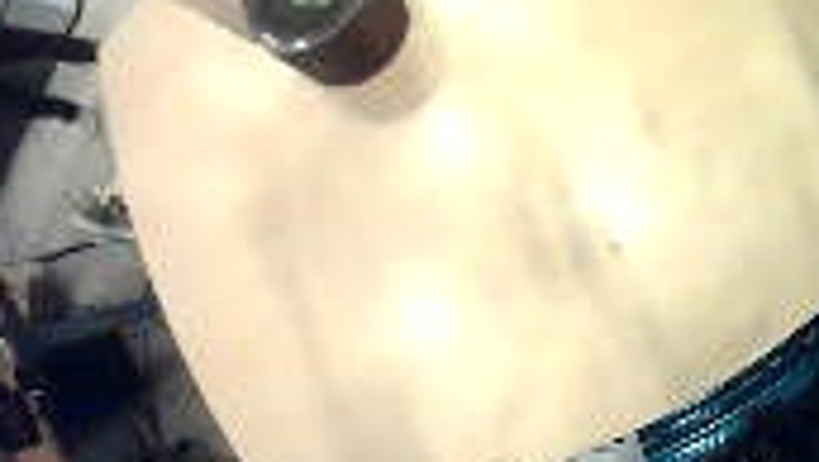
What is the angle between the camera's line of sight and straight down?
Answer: 15°.
